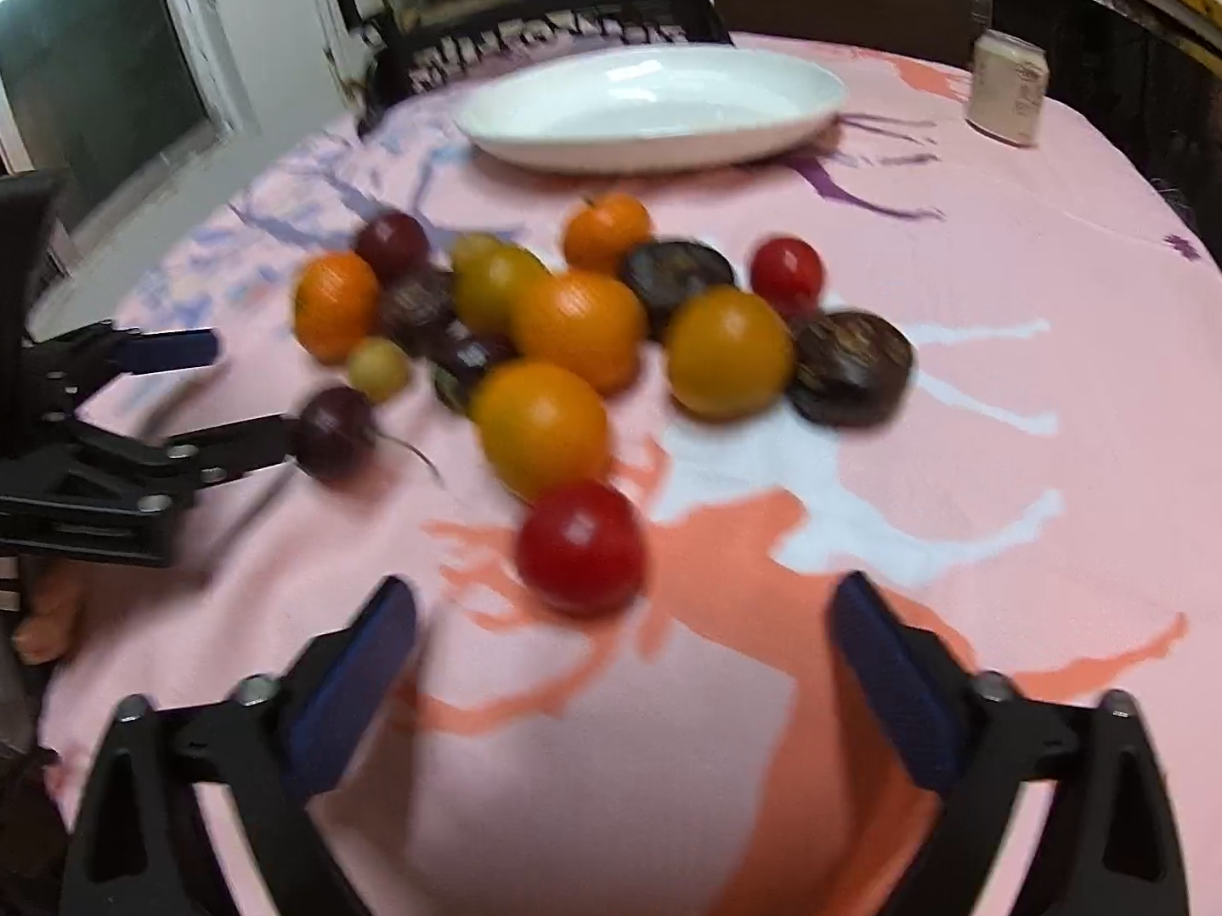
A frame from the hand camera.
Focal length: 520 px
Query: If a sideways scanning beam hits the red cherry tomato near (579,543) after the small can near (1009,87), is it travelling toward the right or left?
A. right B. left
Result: B
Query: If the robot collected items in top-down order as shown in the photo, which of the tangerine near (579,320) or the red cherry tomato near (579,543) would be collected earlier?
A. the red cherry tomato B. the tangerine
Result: B
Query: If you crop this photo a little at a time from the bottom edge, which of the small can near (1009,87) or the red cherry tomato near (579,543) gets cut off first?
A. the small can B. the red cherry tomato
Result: B
